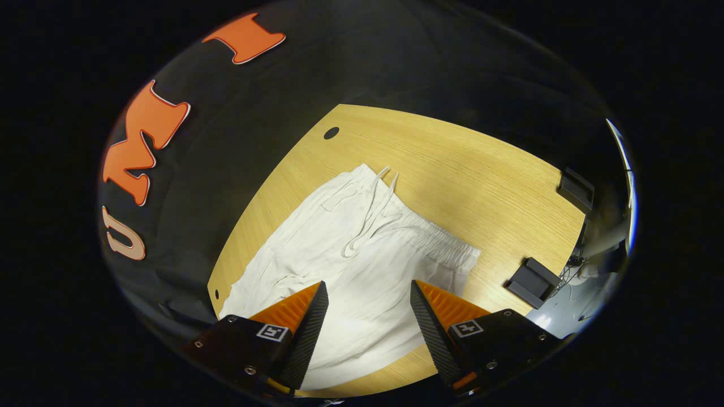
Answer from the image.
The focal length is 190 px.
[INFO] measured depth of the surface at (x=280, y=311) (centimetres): 8.9
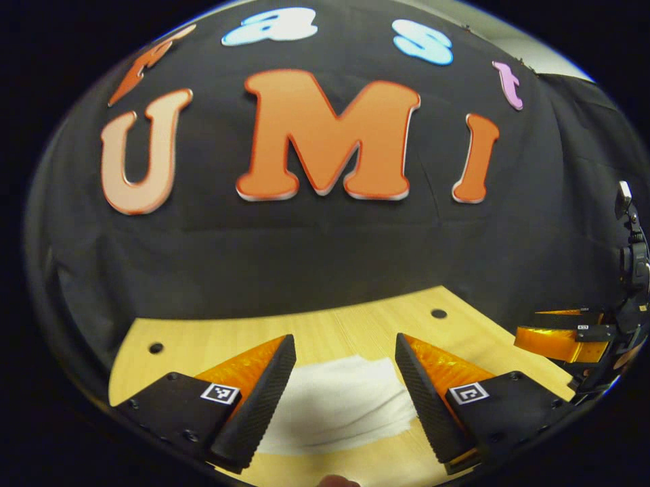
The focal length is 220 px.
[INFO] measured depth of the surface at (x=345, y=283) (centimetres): 55.7
